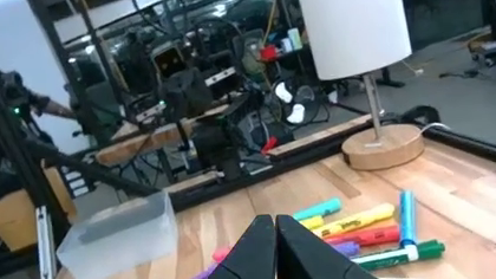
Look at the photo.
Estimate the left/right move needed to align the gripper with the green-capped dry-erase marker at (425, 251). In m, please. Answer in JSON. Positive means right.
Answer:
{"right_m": 0.183}
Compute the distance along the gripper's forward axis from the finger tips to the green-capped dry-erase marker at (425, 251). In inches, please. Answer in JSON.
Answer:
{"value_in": 10.1}
